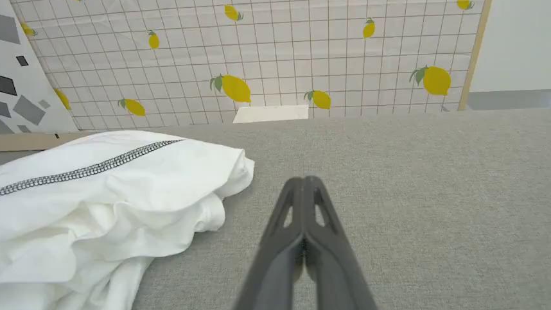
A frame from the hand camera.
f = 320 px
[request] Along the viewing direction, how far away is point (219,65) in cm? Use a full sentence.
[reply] The range from the camera to point (219,65) is 91.0 cm.
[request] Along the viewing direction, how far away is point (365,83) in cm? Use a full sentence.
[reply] The range from the camera to point (365,83) is 89.8 cm.
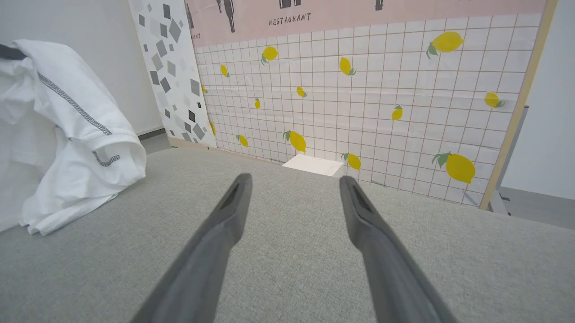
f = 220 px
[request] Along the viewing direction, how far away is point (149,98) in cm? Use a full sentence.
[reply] The range from the camera to point (149,98) is 174.0 cm.
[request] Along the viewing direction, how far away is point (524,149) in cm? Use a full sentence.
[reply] The range from the camera to point (524,149) is 68.8 cm.
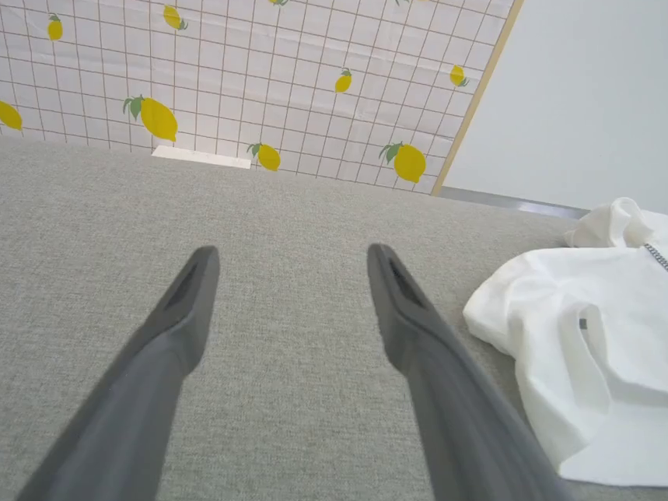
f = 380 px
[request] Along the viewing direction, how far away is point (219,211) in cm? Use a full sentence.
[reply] The range from the camera to point (219,211) is 28.8 cm.
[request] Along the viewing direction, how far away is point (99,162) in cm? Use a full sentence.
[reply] The range from the camera to point (99,162) is 31.4 cm.
